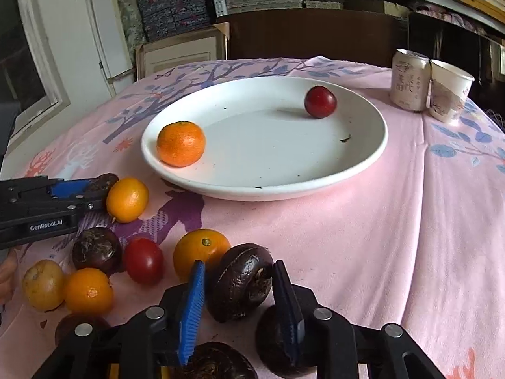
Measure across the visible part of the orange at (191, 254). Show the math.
True span ≈ 3.4 cm
Opposite edges: (173, 265), (224, 236)
Apparent span = √((224 - 173)² + (265 - 236)²) = 59 px
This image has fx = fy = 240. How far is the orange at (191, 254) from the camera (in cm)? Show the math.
Distance = focal length × true span / apparent span = 240 × 3.4 / 59 = 13.8 cm
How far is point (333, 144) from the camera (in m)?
0.225
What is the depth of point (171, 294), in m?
0.092
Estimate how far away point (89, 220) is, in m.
0.213
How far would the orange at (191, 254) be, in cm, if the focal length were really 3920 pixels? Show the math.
Distance = focal length × true span / apparent span = 3920 × 3.4 / 59 = 225.9 cm
